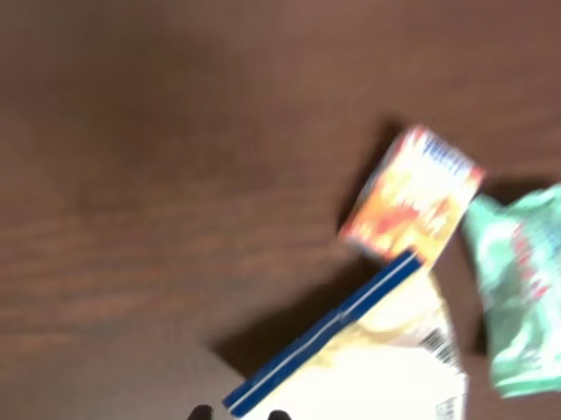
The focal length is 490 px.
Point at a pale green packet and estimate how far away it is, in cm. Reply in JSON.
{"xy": [545, 323], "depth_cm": 29.6}
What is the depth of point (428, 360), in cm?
28.6
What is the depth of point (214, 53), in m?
0.322
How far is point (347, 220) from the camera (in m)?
0.322
